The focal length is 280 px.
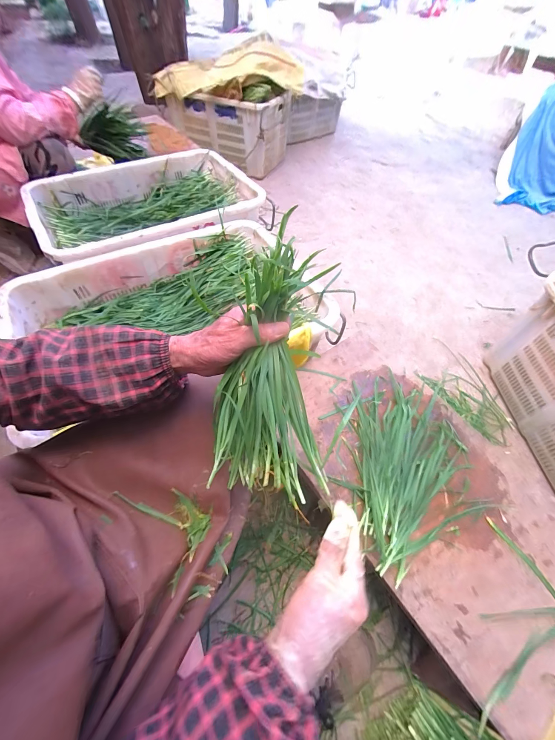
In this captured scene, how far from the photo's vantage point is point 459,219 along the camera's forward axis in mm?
1606

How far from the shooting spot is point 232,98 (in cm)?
139.5

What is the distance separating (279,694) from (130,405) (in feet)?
1.001

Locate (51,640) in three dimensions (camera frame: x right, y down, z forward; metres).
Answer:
(-0.164, 0.196, 0.203)

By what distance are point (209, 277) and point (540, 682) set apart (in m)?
0.986

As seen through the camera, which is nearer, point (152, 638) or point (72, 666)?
point (72, 666)

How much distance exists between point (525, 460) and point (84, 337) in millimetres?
1142

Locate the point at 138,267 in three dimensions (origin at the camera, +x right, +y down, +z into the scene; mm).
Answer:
(-383, -283, 769)

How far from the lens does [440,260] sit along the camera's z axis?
1395 millimetres

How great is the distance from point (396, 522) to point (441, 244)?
1521mm

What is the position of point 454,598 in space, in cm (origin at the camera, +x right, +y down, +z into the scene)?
(27.6, 35.7, 43.7)

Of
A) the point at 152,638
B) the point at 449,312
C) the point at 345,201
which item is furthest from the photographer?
the point at 345,201

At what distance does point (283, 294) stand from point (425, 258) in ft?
4.555

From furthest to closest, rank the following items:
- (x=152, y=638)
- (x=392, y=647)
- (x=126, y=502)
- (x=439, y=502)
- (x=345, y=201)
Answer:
1. (x=345, y=201)
2. (x=392, y=647)
3. (x=439, y=502)
4. (x=126, y=502)
5. (x=152, y=638)

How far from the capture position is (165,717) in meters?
0.244

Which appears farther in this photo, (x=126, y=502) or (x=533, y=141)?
(x=533, y=141)

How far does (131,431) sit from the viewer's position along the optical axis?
42.5 centimetres

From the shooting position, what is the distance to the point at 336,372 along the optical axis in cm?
65.9

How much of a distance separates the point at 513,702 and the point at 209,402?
583mm

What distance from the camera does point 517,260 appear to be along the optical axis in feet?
4.484

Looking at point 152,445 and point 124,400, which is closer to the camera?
point 124,400

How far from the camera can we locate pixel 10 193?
36.20 inches

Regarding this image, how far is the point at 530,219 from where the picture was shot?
1.601 m
